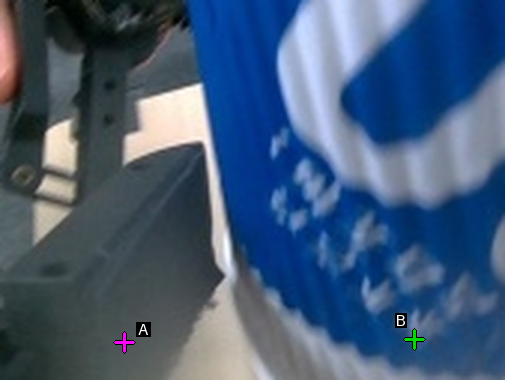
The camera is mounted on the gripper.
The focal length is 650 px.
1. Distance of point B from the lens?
6.6cm
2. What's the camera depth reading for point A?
7.5cm
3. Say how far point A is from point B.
3.1cm
